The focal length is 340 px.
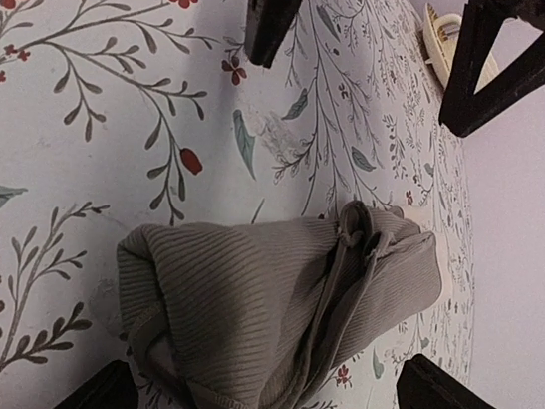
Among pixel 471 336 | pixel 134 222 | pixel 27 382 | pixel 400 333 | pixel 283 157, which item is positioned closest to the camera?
pixel 27 382

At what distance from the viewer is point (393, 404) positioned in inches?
9.06

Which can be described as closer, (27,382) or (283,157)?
(27,382)

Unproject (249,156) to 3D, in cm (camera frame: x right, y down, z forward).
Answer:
(-1.0, -2.2, 15.0)

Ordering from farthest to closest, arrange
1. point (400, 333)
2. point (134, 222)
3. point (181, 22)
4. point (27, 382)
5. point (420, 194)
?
1. point (420, 194)
2. point (400, 333)
3. point (181, 22)
4. point (134, 222)
5. point (27, 382)

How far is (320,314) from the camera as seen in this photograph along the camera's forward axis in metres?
0.144

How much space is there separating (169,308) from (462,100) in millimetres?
130

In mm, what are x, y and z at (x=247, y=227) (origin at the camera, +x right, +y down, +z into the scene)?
(-10, 9, 131)

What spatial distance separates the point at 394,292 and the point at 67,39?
7.66 inches

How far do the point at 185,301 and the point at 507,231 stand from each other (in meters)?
0.577

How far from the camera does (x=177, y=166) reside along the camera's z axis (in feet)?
0.400

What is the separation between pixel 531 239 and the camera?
1.470 feet

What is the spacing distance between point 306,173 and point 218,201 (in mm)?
62

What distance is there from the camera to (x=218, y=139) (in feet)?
0.454

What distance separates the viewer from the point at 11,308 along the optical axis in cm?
7.2

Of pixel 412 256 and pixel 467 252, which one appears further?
pixel 467 252

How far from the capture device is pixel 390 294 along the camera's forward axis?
175 mm

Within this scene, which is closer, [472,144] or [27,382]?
[27,382]

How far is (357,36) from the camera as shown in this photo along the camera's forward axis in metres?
0.268

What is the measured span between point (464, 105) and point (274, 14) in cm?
8.7

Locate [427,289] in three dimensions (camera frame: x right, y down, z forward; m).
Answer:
(0.106, 0.057, 0.209)

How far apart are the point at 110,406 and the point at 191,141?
3.82 inches

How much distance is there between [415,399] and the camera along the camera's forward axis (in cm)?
8.1
